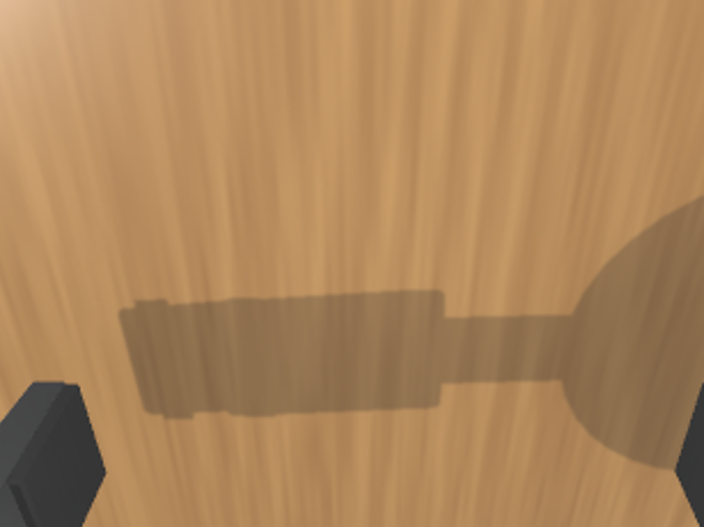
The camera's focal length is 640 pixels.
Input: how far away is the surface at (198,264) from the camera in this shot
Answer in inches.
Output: 4.4
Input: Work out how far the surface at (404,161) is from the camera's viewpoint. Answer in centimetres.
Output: 10.0
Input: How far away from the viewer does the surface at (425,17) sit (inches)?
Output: 3.4
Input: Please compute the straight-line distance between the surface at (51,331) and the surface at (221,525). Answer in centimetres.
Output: 6.2
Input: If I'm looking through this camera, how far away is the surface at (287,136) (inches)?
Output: 3.9
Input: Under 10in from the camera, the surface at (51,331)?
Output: yes
